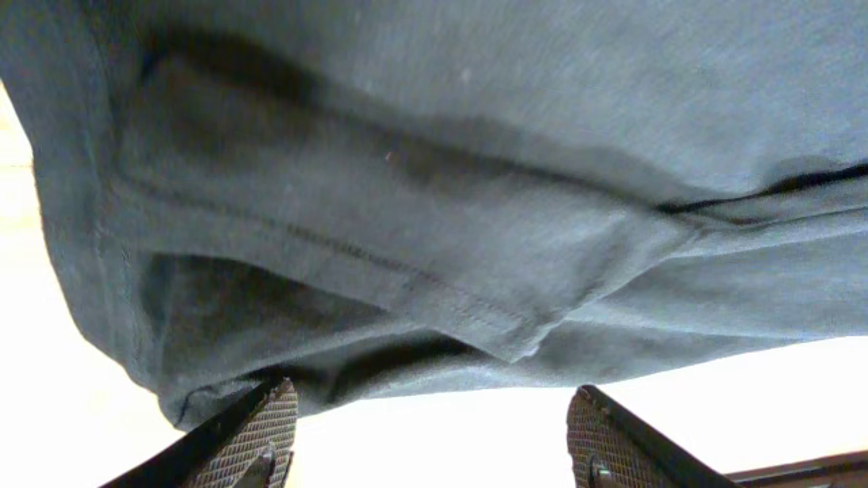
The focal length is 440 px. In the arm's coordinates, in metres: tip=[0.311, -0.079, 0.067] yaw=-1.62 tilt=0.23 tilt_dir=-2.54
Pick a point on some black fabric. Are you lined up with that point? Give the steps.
Black fabric: at (480, 155)
Where the gripper would land: (404, 210)
Offset right in the image ≈ 0.027 m
Offset up in the image ≈ 0.020 m
Image right, in the arm's axes = (cos(yaw), sin(yaw)) = (cos(-1.62), sin(-1.62)) = (-0.049, -0.999)
Image up, in the arm's axes = (-sin(yaw), cos(yaw)) = (0.999, -0.049)
Move = offset right × image right + offset up × image up = 0.027 × (-0.049, -0.999) + 0.020 × (0.999, -0.049) = (0.019, -0.028) m
New position = tip + move = (0.311, -0.079) + (0.019, -0.028) = (0.330, -0.107) m
Length of the move = √(0.019² + (-0.028)²) = 0.034 m
Lined up (within 0.02 m)? 0.034 ≥ 0.02, so no
